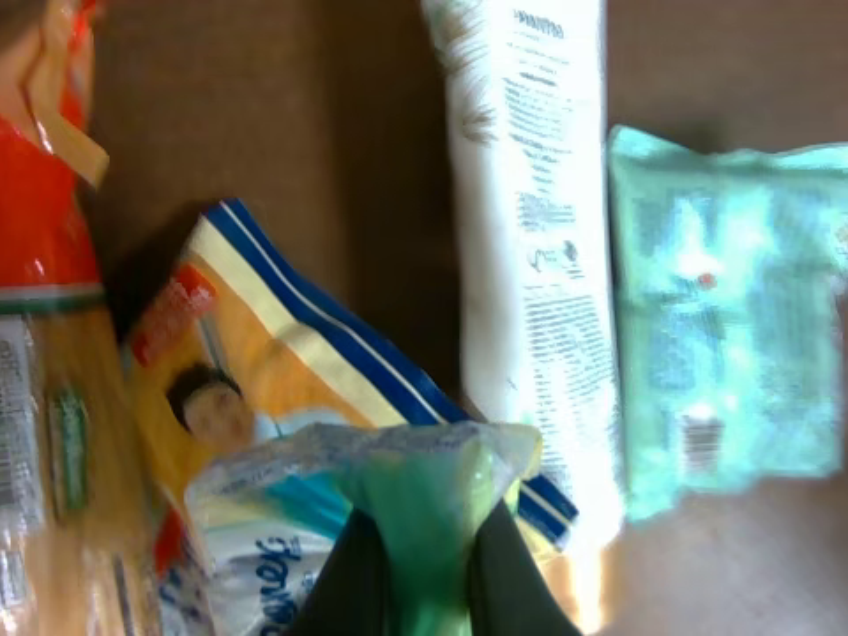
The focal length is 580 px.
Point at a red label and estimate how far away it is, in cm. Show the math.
Pixel: (184, 299)
Endpoints: (133, 348), (204, 277)
Apparent size = √((204 - 133)² + (348 - 277)²) = 100 px
True size ≈ 2.6 cm
Distance = focal length · true size / apparent size = 580 · 2.6 / 100 = 15.1 cm
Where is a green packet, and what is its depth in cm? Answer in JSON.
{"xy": [742, 223], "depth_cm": 17.7}
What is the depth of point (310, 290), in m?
0.173
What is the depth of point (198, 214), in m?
0.177
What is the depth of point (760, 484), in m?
0.232
